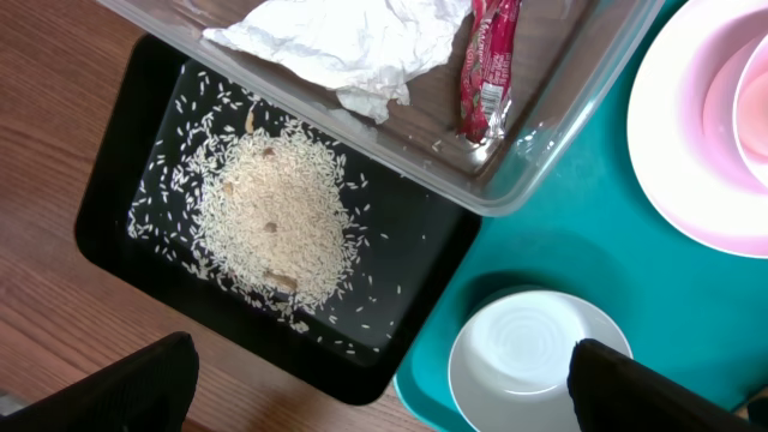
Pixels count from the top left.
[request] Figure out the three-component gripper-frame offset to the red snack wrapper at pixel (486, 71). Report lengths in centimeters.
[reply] 6.1 cm right, 4.5 cm up, 18.5 cm forward.
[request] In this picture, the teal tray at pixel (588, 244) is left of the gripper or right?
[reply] Right.
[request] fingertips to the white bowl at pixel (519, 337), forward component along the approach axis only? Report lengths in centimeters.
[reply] ~16.0 cm.
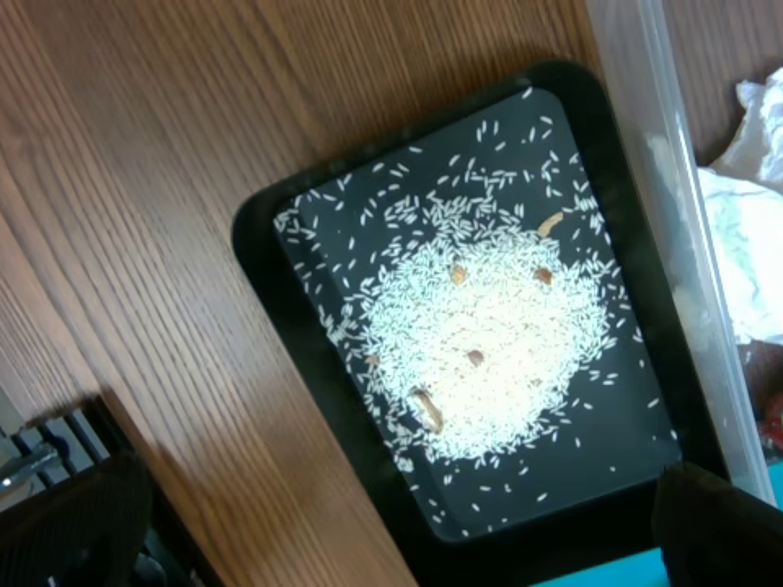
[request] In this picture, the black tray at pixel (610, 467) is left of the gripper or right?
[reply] Right.
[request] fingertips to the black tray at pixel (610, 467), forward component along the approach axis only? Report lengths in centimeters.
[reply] ~18.0 cm.
